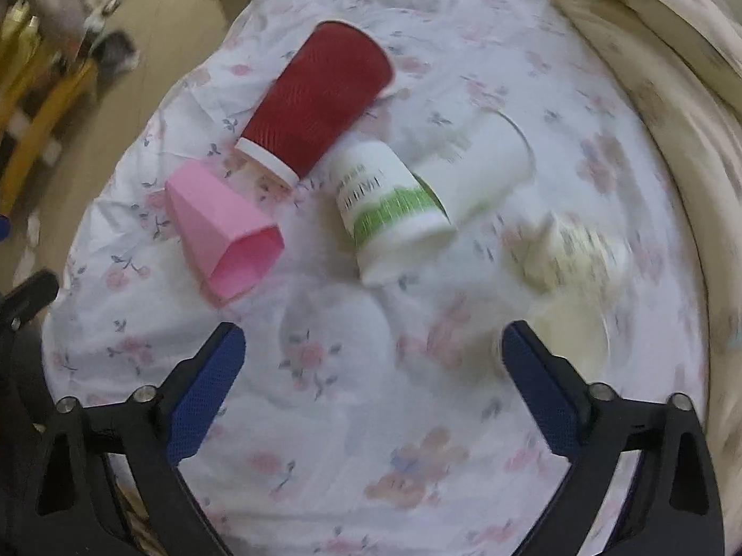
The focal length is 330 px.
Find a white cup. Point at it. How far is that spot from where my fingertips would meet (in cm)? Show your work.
Where the fingertips would meet: at (376, 323), depth ≈ 12.9 cm
White cup: at (396, 227), depth ≈ 18.8 cm
Ahead = object depth - fingertip depth = 18.8 - 12.9 = 5.9 cm
Right of the fingertips ≈ 1.2 cm
Down from the fingertips ≈ -4.0 cm
Distance = sqrt(ahead^2 + right^2 + down^2) = sqrt(5.9^2 + 1.2^2 + (-4.0)^2) = 7.2 cm
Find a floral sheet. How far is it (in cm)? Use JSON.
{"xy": [370, 434], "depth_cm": 20.7}
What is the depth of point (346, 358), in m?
0.228
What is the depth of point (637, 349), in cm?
21.3
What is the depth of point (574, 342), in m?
0.170
